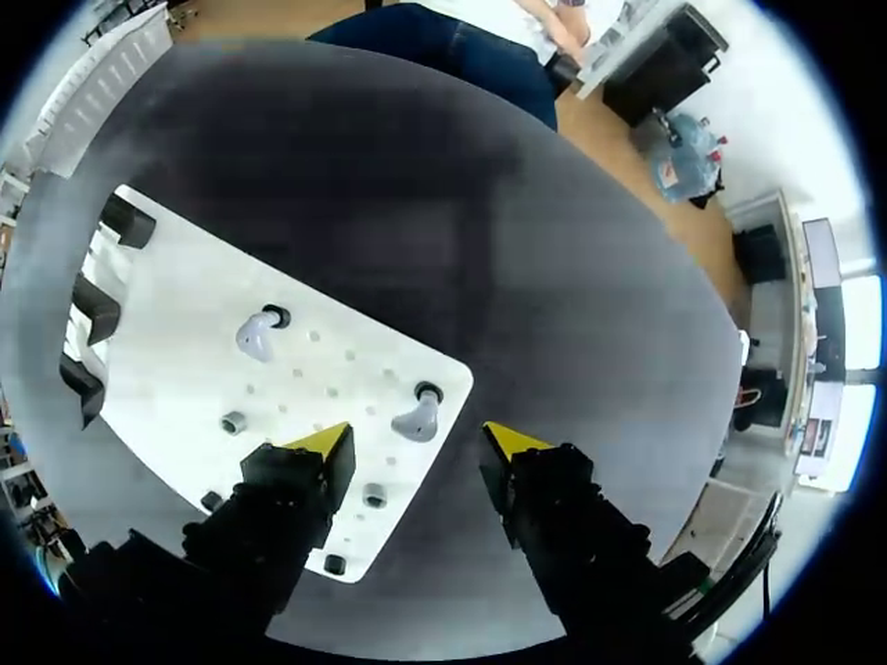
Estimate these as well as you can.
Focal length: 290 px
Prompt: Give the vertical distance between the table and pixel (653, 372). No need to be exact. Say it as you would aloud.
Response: zero millimetres

